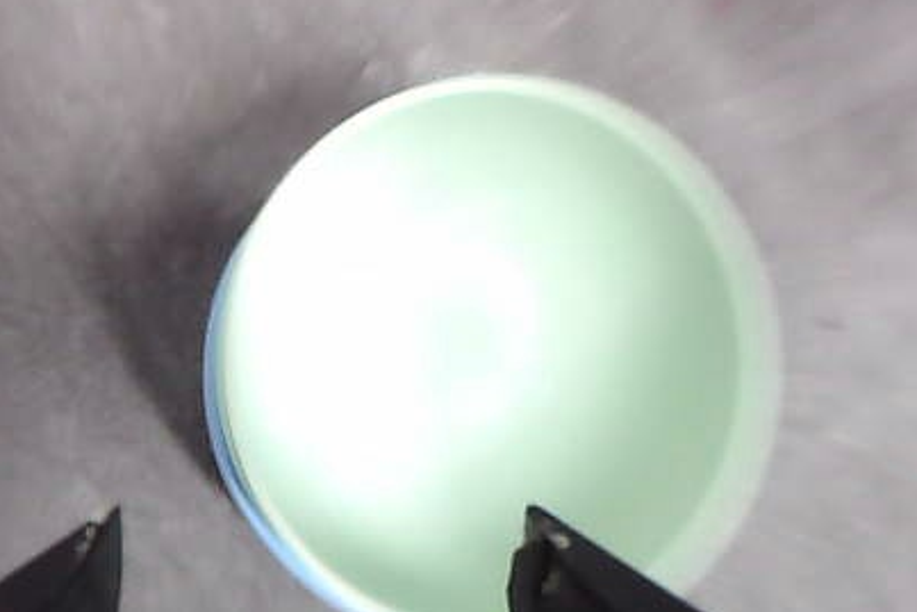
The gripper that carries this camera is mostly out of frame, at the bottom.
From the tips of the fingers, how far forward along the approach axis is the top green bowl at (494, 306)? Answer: The top green bowl at (494, 306) is 20.1 cm ahead.
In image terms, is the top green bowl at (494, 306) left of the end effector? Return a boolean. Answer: false
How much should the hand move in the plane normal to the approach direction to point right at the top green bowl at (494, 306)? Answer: The in-plane displacement from the gripper axis to the top green bowl at (494, 306) amounts to 5.3 cm to the right and 3.3 cm down.
